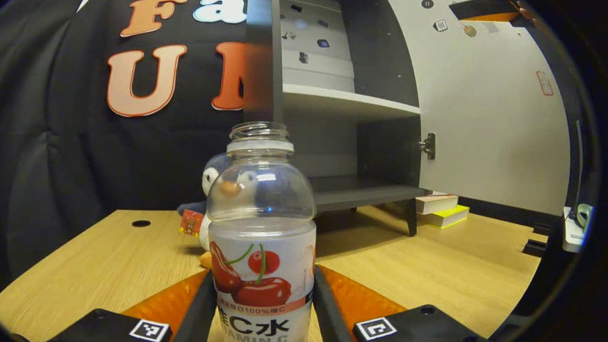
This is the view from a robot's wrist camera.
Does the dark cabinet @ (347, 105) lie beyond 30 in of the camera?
nope
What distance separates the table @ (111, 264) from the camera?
10.6 in
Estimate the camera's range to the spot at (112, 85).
20.2 in
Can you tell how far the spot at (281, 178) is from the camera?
4.5 in
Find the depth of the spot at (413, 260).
15.4 in
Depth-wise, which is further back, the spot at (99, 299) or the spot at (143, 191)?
the spot at (143, 191)
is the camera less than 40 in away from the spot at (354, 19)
yep
